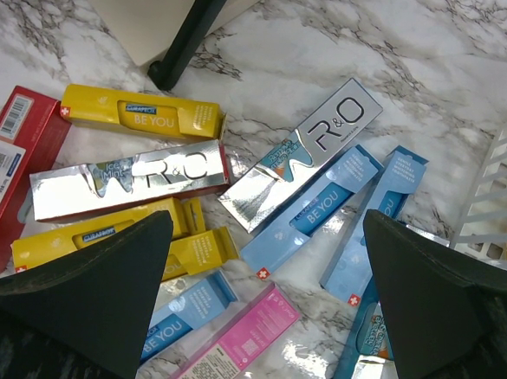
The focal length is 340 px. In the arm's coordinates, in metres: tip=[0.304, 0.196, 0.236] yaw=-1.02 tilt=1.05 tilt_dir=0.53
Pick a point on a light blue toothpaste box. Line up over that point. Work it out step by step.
Light blue toothpaste box: at (211, 296)
Spot straight below the gripper: (266, 227)
Offset right in the picture ≈ -0.054 m
Offset up in the picture ≈ -0.064 m
Picture right, in the arm's axes = (cos(yaw), sin(yaw)) = (cos(-1.02), sin(-1.02)) = (0.523, -0.852)
Picture up, in the arm's axes = (-sin(yaw), cos(yaw)) = (0.852, 0.523)
Move = offset right × picture right + offset up × picture up = -0.054 × (0.523, -0.852) + (-0.064) × (0.852, 0.523) = (-0.083, 0.013) m
Goal = tip + move = (0.304, 0.196) + (-0.083, 0.013) = (0.221, 0.209) m
Distance to move = √((-0.083)² + 0.013²) = 0.084 m
Lined up to begin with (within 0.02 m)? 0.084 ≥ 0.02, so no
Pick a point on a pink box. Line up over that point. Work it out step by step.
Pink box: at (269, 314)
Spot straight below the gripper: (266, 227)
Offset right in the picture ≈ 0.001 m
Offset up in the picture ≈ -0.082 m
Picture right, in the arm's axes = (cos(yaw), sin(yaw)) = (cos(-1.02), sin(-1.02)) = (0.523, -0.852)
Picture up, in the arm's axes = (-sin(yaw), cos(yaw)) = (0.852, 0.523)
Move = offset right × picture right + offset up × picture up = 0.001 × (0.523, -0.852) + (-0.082) × (0.852, 0.523) = (-0.069, -0.044) m
Goal = tip + move = (0.304, 0.196) + (-0.069, -0.044) = (0.235, 0.152) m
Distance to move = √((-0.069)² + (-0.044)²) = 0.082 m
Lined up to begin with (within 0.02 m)? 0.082 ≥ 0.02, so no
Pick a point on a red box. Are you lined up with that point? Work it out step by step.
Red box: at (33, 130)
Spot straight below the gripper: (266, 227)
Offset right in the picture ≈ -0.230 m
Offset up in the picture ≈ 0.097 m
Picture right, in the arm's axes = (cos(yaw), sin(yaw)) = (cos(-1.02), sin(-1.02)) = (0.523, -0.852)
Picture up, in the arm's axes = (-sin(yaw), cos(yaw)) = (0.852, 0.523)
Move = offset right × picture right + offset up × picture up = -0.230 × (0.523, -0.852) + 0.097 × (0.852, 0.523) = (-0.038, 0.247) m
Goal = tip + move = (0.304, 0.196) + (-0.038, 0.247) = (0.266, 0.443) m
Distance to move = √((-0.038)² + 0.247²) = 0.250 m
Lined up (within 0.02 m)? 0.250 ≥ 0.02, so no
